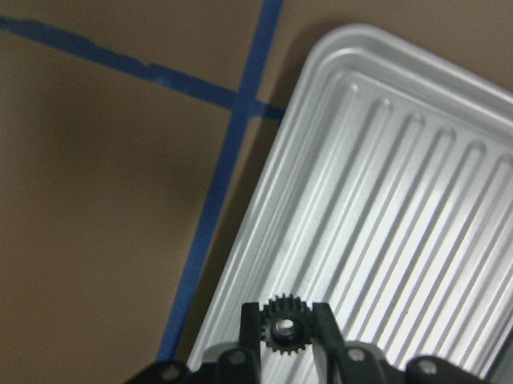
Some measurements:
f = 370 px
The camera is separated from the small black gear by 14.8 cm.
Measured across, the small black gear comes to 2.0 cm.
